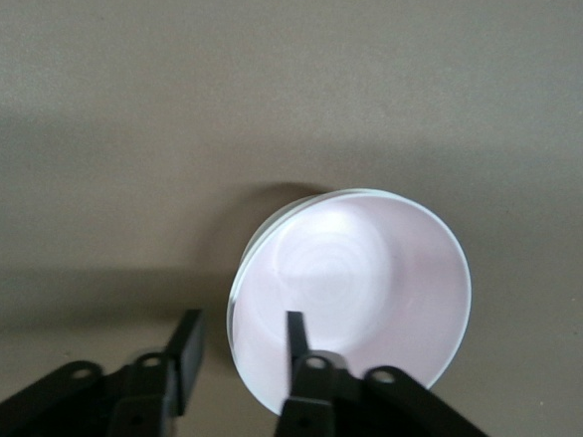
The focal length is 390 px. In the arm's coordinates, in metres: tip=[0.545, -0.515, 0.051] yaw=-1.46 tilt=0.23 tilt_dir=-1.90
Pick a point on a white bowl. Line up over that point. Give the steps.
White bowl: at (371, 267)
Going straight down, the gripper lands at: (238, 329)
Error right in the picture ≈ 0.081 m
Error up in the picture ≈ 0.012 m
Picture right, in the arm's axes = (cos(yaw), sin(yaw)) = (cos(-1.46), sin(-1.46)) = (0.111, -0.994)
Picture up, in the arm's axes = (-sin(yaw), cos(yaw)) = (0.994, 0.111)
Move = error right * picture right + error up * picture up = 0.081 * (0.111, -0.994) + 0.012 * (0.994, 0.111) = (0.021, -0.079) m
Goal = tip + move = (0.545, -0.515) + (0.021, -0.079) = (0.566, -0.594) m
Length of the move = sqrt(0.021^2 + (-0.079)^2) = 0.082 m
Lined up before moving (within 0.02 m)? 0.082 >= 0.02, so no
